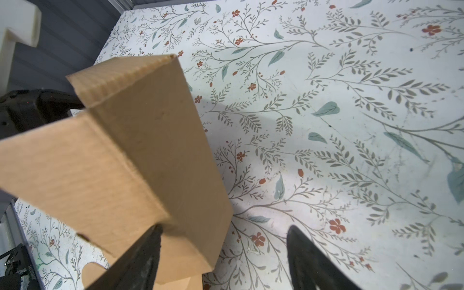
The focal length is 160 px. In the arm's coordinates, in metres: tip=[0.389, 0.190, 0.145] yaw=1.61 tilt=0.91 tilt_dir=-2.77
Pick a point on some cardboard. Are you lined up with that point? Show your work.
Cardboard: pixel (116, 169)
Going straight down, the gripper lands at: (265, 223)
Gap right in the picture: about -0.031 m
Gap up in the picture: about 0.027 m
Picture right, in the arm's axes = (cos(yaw), sin(yaw)) = (cos(1.61), sin(1.61)) = (-0.039, 0.999)
Picture up, in the arm's axes = (-sin(yaw), cos(yaw)) = (-0.999, -0.039)
Move = gap right * picture right + gap up * picture up = -0.031 * (-0.039, 0.999) + 0.027 * (-0.999, -0.039) = (-0.026, -0.032) m
Target = tip + move = (0.389, 0.190) + (-0.026, -0.032) = (0.363, 0.158) m
Distance to move = sqrt((-0.026)^2 + (-0.032)^2) = 0.041 m
Lined up (within 0.02 m)? 0.041 >= 0.02, so no
